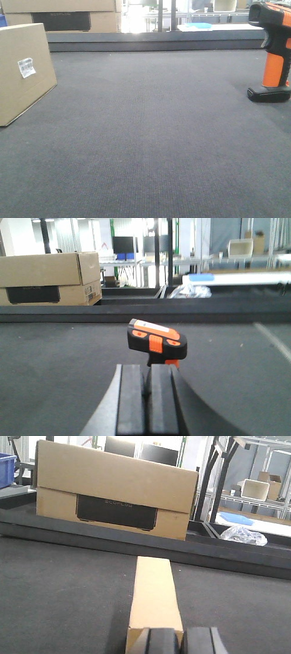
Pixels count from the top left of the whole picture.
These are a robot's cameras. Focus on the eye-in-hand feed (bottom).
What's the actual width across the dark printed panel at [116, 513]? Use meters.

0.07

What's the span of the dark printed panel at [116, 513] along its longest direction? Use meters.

0.25

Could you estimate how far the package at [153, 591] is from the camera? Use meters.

0.36

